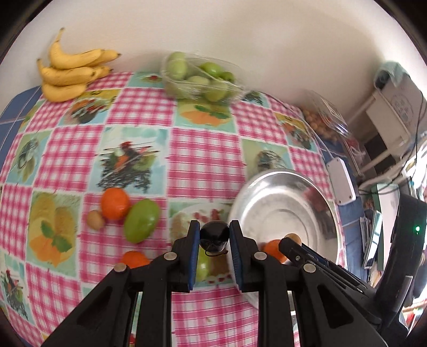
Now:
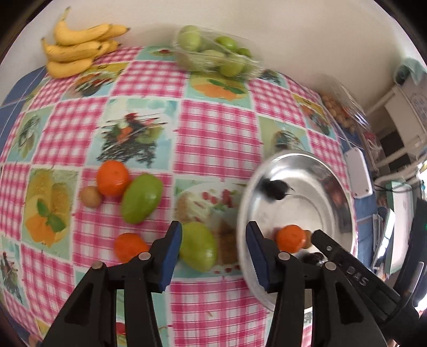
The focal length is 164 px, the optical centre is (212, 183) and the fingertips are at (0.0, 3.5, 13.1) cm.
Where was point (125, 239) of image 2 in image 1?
[129, 256]
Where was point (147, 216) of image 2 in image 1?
[148, 235]
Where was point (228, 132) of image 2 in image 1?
[214, 156]
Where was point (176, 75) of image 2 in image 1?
[165, 103]
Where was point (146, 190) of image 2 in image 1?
[146, 213]
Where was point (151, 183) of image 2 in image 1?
[150, 207]
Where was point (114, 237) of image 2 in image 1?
[118, 255]
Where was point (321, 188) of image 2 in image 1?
[304, 200]
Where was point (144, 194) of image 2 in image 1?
[144, 217]
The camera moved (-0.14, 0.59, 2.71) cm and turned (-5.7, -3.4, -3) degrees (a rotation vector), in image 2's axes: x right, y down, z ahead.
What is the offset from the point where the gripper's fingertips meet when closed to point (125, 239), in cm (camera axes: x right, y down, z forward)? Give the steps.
In image 1: (129, 256)
Lens distortion: too large to triangulate
Depth: about 13.1 cm
Right of the camera: about -8.1 cm
Down from the camera: about 5.2 cm
From the fingertips = (right, down, depth) - fingertips = (-8.1, 5.2, 13.1) - (0.0, 3.5, 13.1) = (-8.1, 1.7, 0.0) cm
Between the fingers? no
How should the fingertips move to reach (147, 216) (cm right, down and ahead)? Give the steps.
In image 1: (148, 235)
Lens distortion: too large to triangulate
Depth: about 15.2 cm
Right of the camera: about -6.4 cm
Down from the camera: about 3.2 cm
From the fingertips = (right, down, depth) - fingertips = (-6.4, 3.2, 15.2) - (0.0, 3.5, 13.1) = (-6.4, -0.3, 2.1) cm
Between the fingers? no
